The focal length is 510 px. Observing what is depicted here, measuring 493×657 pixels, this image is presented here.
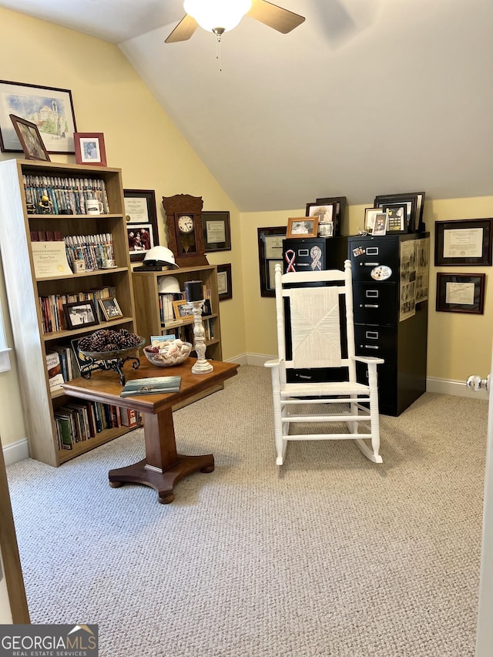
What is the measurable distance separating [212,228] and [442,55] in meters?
2.31

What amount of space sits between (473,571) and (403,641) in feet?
1.63

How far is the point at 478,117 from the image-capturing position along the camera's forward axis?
304 cm

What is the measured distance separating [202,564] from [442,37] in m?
2.84

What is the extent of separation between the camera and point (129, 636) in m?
1.79

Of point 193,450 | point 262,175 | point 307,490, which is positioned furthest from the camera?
point 262,175

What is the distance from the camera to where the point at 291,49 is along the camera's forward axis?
3.10 meters

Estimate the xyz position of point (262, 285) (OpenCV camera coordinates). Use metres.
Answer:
(0.15, -0.41, 4.84)

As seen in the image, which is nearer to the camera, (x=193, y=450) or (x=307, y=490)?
(x=307, y=490)

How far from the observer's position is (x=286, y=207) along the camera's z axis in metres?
4.50

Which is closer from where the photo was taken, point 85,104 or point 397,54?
point 397,54

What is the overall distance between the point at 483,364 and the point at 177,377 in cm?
239

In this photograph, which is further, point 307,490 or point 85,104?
point 85,104

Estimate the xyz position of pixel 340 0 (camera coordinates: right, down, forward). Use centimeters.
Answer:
(49, -170, 266)

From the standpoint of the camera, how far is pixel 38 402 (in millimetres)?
3084

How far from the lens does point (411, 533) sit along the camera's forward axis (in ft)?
7.45

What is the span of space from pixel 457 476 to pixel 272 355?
94.5 inches

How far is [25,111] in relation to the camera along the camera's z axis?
3.09 metres

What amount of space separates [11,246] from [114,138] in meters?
1.23

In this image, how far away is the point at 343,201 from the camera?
4.09 meters

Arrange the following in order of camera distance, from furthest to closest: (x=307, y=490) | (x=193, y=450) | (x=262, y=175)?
(x=262, y=175), (x=193, y=450), (x=307, y=490)

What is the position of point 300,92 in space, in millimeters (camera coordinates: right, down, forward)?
(352, -1556, 3373)

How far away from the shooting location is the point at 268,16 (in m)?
2.32
